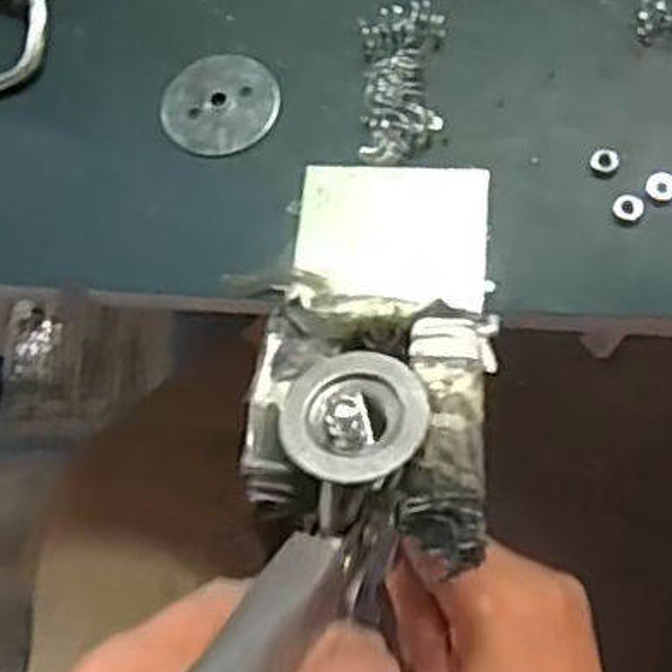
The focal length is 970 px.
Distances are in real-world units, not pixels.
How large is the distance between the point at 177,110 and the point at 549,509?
63.2 cm

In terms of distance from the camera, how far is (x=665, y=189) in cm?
35.5

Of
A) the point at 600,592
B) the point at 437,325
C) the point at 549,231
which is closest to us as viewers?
the point at 437,325

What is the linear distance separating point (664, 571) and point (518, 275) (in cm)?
61.5

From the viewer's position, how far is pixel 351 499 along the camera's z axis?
1.082 ft

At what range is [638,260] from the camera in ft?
1.16

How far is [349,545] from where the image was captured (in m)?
0.33

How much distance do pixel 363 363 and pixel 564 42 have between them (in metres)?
0.17

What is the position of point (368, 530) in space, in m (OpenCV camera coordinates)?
(0.012, 0.065, 0.341)

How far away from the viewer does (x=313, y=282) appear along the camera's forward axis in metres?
0.36

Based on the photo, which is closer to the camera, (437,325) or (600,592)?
(437,325)

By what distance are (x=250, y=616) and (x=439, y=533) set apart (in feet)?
0.22

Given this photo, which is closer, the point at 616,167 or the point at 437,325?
the point at 437,325

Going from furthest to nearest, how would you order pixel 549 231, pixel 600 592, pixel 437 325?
pixel 600 592 → pixel 549 231 → pixel 437 325

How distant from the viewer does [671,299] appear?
1.146ft

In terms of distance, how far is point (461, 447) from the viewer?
0.31 meters

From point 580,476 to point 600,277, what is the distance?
594 mm

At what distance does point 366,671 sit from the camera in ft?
1.01

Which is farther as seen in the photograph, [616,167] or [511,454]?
[511,454]

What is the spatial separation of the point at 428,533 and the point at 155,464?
0.25 m

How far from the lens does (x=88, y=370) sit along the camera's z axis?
87.5cm

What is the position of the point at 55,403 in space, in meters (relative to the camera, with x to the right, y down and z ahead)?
(-0.236, 0.054, 0.870)

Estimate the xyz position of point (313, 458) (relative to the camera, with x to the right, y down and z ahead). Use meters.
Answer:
(-0.006, 0.037, 0.309)
